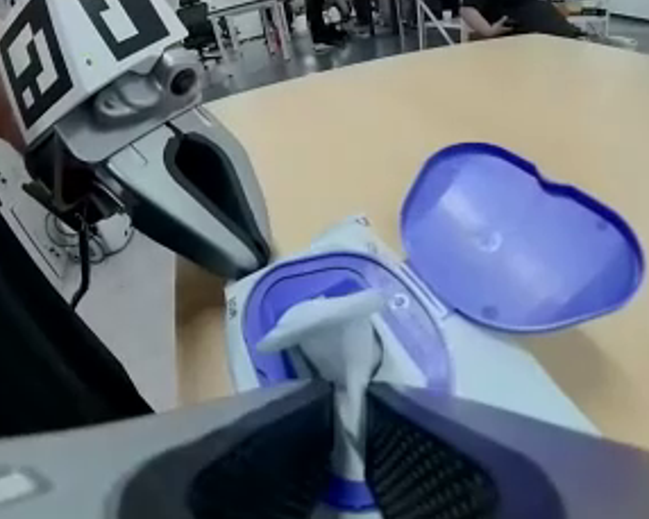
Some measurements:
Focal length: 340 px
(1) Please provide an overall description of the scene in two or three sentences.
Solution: A gripper in the foreground is pinching a white wipe or tissue that emerges from a white package with an open purple lid, which rests on a light wood-coloured table. Another robotic gripper bearing black-and-white square markers is positioned at the left. Part of a seated person and some furniture are visible in the background.
(2) how far between the point at x=538, y=19 and the point located at x=348, y=495
Give it in metres. Just the number.
Solution: 2.130
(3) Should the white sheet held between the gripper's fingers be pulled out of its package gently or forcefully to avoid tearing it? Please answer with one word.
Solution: Gently
